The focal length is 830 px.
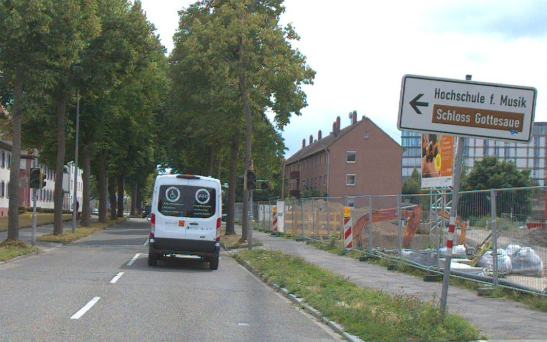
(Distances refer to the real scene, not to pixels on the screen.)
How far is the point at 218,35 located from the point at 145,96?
27.8 meters

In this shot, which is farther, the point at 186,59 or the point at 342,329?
the point at 186,59

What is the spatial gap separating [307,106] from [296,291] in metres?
27.9

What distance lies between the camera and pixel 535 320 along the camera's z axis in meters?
12.7

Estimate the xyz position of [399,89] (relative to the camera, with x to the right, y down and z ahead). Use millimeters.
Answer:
(1660, -1029, 11201)

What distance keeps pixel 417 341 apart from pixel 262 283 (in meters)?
9.78

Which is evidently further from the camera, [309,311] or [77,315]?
[309,311]

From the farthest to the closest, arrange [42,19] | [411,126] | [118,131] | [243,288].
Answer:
1. [118,131]
2. [42,19]
3. [243,288]
4. [411,126]

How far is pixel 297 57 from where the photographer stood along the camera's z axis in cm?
4323

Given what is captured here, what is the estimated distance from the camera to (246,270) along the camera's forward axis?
24761mm

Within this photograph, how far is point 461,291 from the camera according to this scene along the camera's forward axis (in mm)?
17320

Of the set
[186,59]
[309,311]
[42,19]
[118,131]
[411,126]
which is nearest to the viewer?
[411,126]

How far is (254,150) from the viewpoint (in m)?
44.7

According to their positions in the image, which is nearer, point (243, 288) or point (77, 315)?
point (77, 315)

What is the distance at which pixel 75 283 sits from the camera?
16859 millimetres

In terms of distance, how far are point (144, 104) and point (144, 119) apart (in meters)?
3.18

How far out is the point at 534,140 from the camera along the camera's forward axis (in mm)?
11148

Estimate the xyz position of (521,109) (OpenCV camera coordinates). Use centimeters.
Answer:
(323, -76, 1116)

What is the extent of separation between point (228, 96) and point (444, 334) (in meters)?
27.0

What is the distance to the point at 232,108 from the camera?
126 ft

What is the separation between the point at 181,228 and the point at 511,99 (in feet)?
40.5

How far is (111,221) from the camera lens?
6855 cm

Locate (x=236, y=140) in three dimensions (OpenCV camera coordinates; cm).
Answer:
(-199, -157, 4476)
